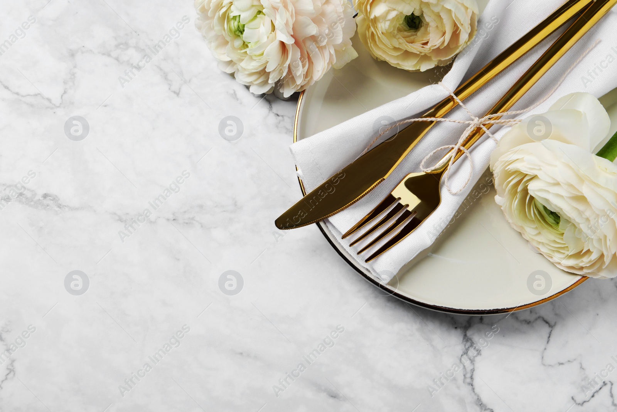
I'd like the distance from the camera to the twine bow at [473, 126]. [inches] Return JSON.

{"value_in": 13.7}

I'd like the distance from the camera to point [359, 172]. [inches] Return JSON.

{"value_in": 13.7}

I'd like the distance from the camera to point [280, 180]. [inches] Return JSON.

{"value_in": 15.6}

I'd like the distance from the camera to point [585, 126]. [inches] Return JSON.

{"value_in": 11.9}

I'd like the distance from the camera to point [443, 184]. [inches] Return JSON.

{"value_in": 13.7}

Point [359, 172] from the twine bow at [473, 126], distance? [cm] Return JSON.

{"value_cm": 7.8}

